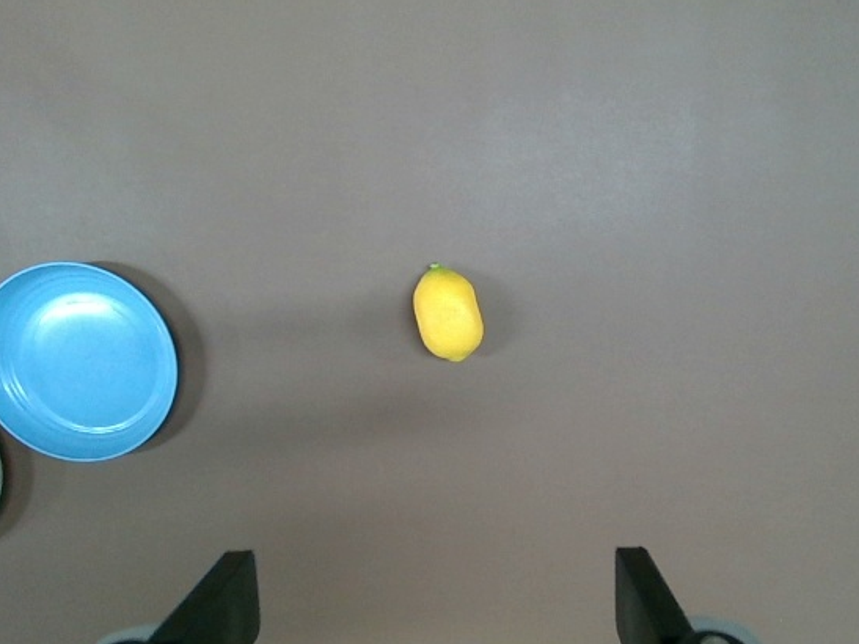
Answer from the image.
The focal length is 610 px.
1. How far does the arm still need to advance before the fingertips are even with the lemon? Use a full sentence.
Along the tool axis, the lemon sits beyond the tool tip by 15.6 inches.
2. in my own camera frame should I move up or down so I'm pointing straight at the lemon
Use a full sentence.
For the jaws to point directly at the lemon, the camera frame direction is up.
